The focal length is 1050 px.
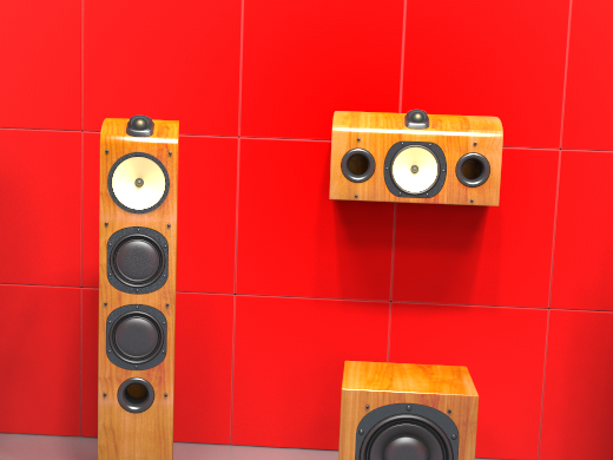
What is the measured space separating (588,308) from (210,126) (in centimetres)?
132

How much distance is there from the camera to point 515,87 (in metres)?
3.24

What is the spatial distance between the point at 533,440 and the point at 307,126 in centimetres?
124

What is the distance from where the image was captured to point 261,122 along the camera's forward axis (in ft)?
10.8

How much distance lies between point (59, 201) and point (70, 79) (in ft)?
1.26

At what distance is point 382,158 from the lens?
305cm

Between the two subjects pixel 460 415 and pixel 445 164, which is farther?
pixel 445 164

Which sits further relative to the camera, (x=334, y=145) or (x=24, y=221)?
(x=24, y=221)

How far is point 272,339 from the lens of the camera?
3.35m

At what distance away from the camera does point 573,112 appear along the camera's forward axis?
10.6 feet

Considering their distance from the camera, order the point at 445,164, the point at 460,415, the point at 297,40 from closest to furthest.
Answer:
the point at 460,415
the point at 445,164
the point at 297,40

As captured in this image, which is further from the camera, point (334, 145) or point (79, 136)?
point (79, 136)

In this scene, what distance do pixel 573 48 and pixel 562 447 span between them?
125cm

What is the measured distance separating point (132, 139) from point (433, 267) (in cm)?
107

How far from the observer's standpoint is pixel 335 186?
10.1ft

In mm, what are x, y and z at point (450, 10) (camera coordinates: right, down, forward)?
(441, -668, 3228)

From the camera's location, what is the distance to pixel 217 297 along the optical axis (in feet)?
11.0

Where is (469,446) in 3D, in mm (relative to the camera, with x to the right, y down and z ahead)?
(430, 569, 2722)

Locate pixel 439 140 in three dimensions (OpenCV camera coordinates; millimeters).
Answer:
(383, -256, 3037)

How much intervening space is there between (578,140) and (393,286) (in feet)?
2.38

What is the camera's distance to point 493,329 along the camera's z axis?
10.9 feet

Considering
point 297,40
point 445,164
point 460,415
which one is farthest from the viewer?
point 297,40

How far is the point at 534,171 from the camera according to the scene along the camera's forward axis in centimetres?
326
